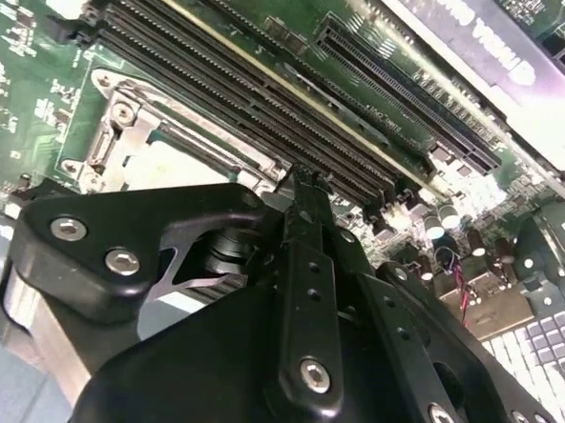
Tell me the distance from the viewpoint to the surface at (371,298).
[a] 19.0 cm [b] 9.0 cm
b
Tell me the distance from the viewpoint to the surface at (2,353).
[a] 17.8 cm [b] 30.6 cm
a
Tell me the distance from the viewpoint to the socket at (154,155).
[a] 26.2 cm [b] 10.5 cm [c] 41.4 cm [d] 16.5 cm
d
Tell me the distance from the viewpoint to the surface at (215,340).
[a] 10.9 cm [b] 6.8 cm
b
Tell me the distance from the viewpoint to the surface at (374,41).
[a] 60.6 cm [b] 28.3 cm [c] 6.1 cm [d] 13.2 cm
d
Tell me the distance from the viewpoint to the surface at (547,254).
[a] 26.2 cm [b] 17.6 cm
b
